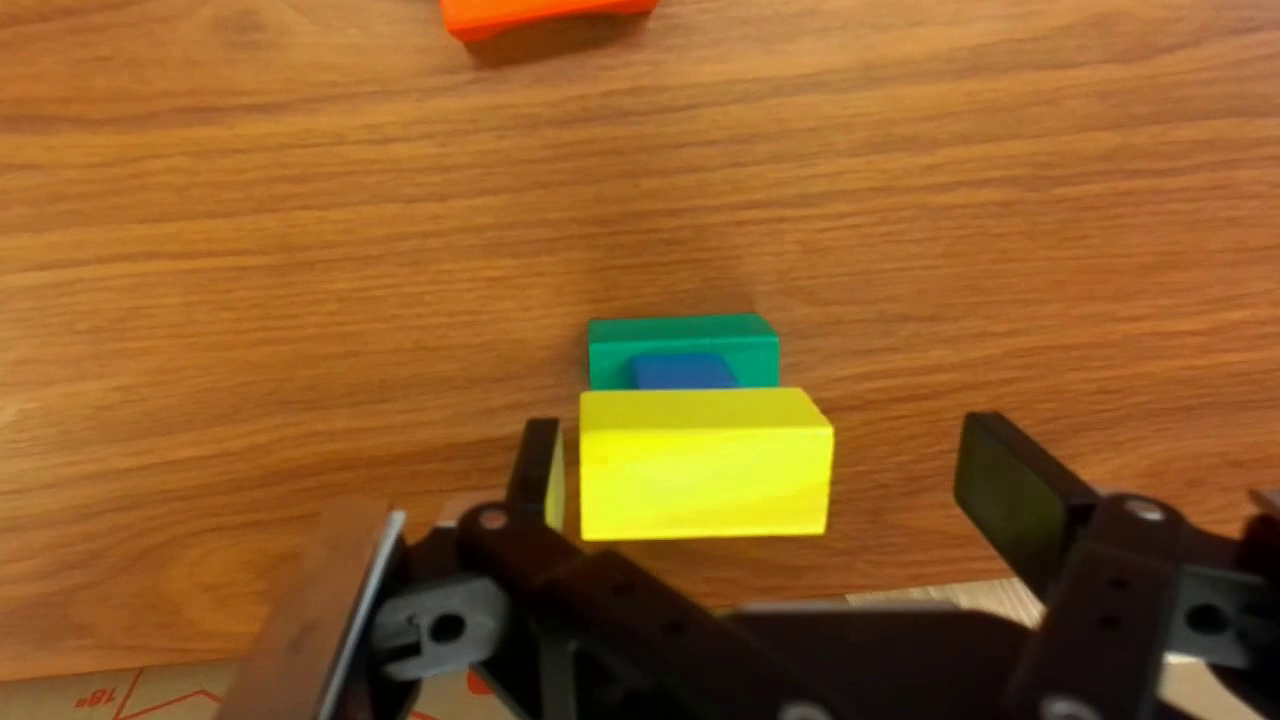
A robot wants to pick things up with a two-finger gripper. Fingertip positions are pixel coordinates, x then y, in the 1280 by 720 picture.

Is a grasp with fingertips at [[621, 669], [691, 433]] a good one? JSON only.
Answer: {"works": false, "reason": "finger_hits_object"}

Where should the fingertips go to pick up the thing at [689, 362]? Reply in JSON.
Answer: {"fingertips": [[543, 372], [836, 478]]}

